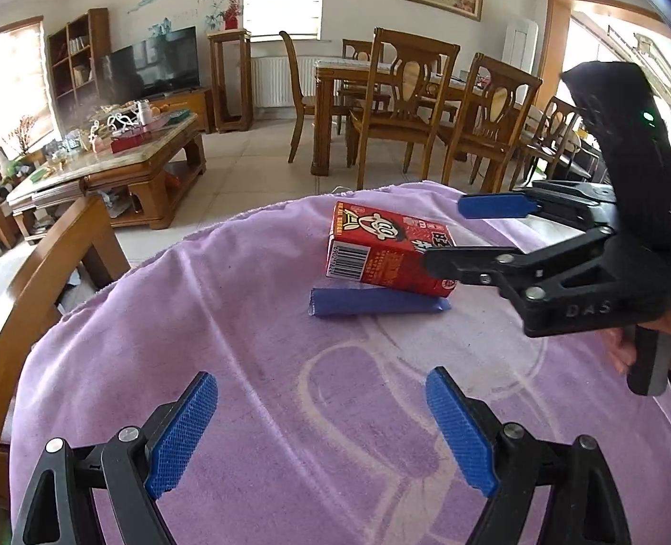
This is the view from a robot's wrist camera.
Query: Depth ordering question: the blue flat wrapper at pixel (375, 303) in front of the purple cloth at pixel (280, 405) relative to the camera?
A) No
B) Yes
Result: A) No
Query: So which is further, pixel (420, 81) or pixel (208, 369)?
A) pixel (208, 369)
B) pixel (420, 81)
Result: B) pixel (420, 81)
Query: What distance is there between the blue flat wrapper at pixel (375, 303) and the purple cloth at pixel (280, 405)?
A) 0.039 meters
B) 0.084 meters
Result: B) 0.084 meters
